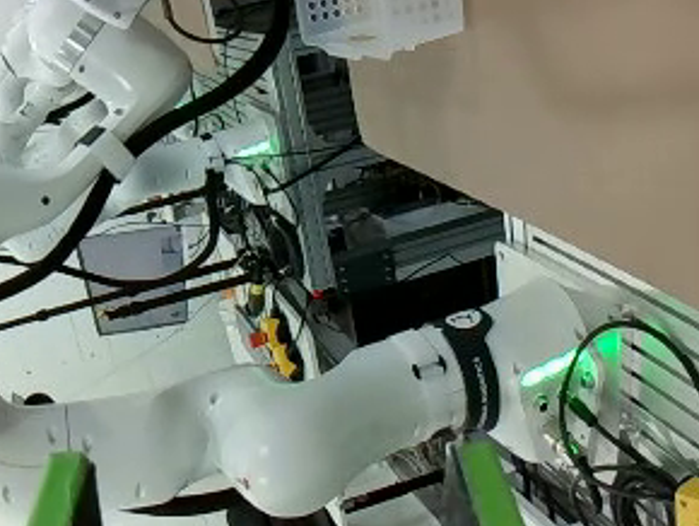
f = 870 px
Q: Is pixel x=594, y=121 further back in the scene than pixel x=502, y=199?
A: No.
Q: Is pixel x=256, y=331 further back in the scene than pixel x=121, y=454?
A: Yes.
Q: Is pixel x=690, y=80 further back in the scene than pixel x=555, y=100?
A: No.
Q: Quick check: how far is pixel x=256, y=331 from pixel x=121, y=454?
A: 134 centimetres.
